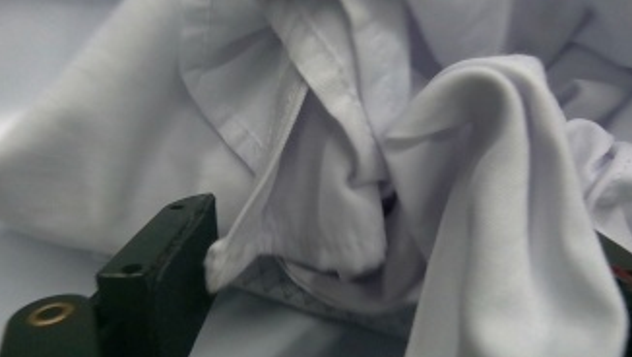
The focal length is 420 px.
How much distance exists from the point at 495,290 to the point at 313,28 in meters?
0.06

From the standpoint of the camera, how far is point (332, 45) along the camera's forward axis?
3.56 inches

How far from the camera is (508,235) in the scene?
6.9 centimetres

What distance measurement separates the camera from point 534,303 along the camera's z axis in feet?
0.22

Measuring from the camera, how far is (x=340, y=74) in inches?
3.51

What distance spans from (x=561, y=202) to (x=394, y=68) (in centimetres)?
4.2

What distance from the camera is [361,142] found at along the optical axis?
87mm

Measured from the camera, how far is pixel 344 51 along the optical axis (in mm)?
90

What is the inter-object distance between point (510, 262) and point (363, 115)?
1.58 inches

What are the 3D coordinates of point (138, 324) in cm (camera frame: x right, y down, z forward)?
(-2.9, 2.4, 6.8)

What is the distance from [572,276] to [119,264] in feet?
0.25

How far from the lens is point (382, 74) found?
9.0cm

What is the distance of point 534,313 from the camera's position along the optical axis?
2.59 inches

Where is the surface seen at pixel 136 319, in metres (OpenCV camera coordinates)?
(-0.029, 0.023, 0.068)

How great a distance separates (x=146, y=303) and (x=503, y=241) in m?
0.06

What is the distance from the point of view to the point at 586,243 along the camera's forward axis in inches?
2.68

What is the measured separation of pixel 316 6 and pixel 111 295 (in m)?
0.07

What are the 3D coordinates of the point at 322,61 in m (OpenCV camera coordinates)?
(0.001, -0.025, 0.090)
